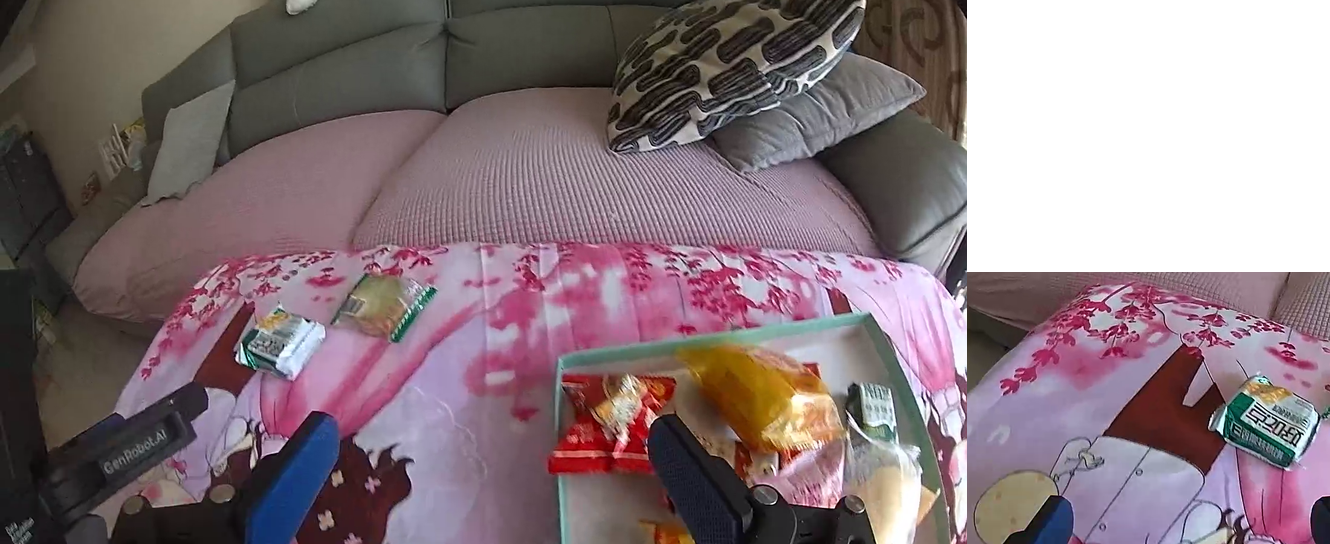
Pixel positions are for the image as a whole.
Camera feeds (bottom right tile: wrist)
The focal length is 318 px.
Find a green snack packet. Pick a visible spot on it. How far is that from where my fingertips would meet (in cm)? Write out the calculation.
Where the fingertips would meet: pixel (1188, 495), depth: about 13.1 cm
Green snack packet: pixel (1266, 427), depth: about 20.7 cm
Ahead = object depth - fingertip depth = 20.7 - 13.1 = 7.6 cm
Right of the fingertips: about 5.1 cm
Down from the fingertips: about -2.5 cm
Straight-line distance = sqrt(ahead^2 + right^2 + down^2) = sqrt(7.6^2 + 5.1^2 + (-2.5)^2) = 9.5 cm
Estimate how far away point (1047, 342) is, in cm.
28.4
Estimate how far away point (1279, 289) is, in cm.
44.3
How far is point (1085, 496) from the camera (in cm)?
19.5
